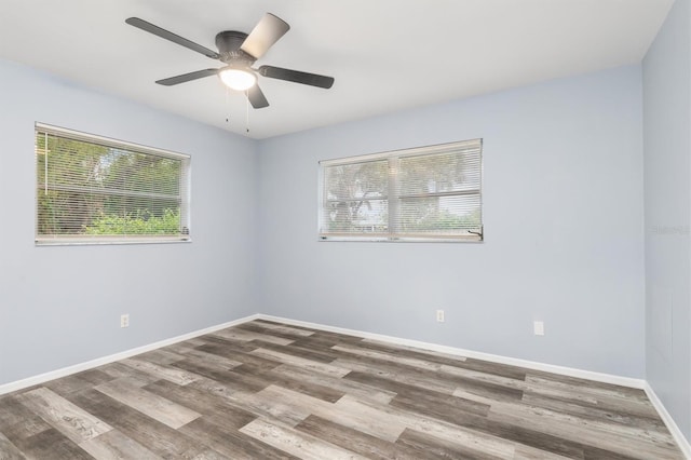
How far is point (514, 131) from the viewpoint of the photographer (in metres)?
3.14

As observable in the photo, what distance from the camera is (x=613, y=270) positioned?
2.74 m

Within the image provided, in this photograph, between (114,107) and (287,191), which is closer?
(114,107)

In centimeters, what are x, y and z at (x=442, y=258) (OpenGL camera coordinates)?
(95, -28, -347)

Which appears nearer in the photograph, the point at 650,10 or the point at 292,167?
the point at 650,10

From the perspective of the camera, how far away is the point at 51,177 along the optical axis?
2.89m

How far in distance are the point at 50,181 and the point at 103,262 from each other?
78 centimetres

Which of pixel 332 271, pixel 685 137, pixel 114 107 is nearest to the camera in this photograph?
pixel 685 137

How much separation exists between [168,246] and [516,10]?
363 cm

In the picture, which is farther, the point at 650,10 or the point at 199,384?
the point at 199,384

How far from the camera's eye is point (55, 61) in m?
2.62

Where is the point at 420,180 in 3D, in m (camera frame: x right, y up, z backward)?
(0.78, 0.51, -3.67)

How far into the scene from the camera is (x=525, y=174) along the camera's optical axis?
3.08 metres

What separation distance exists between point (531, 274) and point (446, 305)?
818 mm

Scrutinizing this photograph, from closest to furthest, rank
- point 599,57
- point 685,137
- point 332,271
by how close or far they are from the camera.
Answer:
point 685,137, point 599,57, point 332,271

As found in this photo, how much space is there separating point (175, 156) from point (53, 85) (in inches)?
45.8

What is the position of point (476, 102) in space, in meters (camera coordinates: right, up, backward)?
(1.23, 1.20, -3.31)

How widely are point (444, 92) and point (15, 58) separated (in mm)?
3376

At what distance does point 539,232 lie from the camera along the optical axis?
3.02 m

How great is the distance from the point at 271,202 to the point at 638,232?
12.5ft

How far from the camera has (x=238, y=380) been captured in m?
2.82

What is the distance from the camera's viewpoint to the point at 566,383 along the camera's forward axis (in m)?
2.73

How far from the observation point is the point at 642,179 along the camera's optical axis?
265cm
